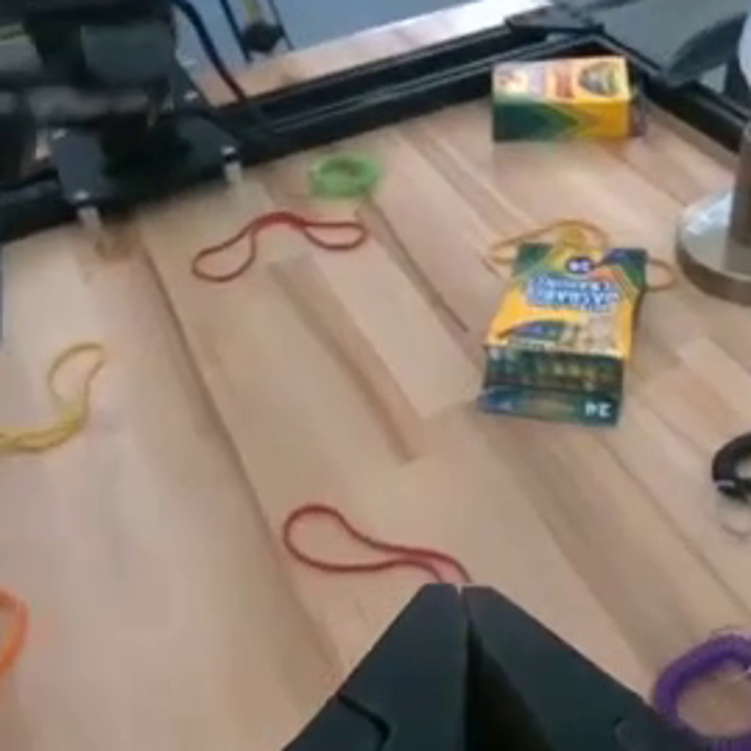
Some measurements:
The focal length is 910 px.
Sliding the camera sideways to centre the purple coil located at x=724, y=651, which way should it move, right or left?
right
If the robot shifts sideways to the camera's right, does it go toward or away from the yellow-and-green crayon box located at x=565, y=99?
toward
